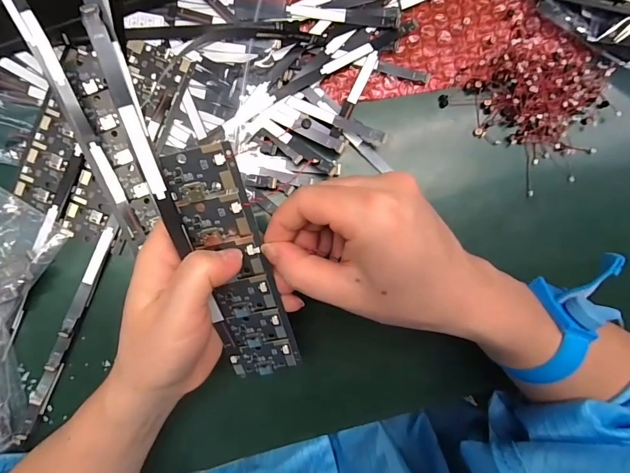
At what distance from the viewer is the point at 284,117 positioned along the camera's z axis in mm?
227

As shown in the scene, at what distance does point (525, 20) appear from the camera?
0.246 meters

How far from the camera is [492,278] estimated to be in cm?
16.3

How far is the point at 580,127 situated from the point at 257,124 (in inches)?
8.79

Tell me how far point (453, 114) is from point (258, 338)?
19.3 cm

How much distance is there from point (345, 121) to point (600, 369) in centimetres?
20.3

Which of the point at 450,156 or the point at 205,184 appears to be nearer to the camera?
the point at 205,184

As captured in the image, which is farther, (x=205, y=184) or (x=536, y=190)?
(x=536, y=190)

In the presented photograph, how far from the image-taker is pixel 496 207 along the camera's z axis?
0.250 m

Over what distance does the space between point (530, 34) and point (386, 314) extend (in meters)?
0.226

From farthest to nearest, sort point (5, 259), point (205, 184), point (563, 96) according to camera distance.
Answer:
1. point (563, 96)
2. point (5, 259)
3. point (205, 184)

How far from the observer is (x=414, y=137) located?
0.246 meters

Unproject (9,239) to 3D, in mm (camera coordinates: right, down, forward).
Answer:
(-189, 2, 217)

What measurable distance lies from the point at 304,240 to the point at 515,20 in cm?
21.6

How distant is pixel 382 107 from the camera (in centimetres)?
24.4

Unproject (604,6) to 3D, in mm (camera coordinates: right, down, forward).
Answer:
(188, -149, 240)

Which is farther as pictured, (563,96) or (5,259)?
(563,96)

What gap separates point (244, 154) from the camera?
0.744 ft

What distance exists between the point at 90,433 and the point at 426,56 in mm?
289

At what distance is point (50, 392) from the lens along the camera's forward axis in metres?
0.223

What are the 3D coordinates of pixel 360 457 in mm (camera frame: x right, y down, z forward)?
(29, 143, 234)

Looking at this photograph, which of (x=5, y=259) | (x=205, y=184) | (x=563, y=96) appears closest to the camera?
(x=205, y=184)

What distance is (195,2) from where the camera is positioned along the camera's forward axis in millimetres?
230
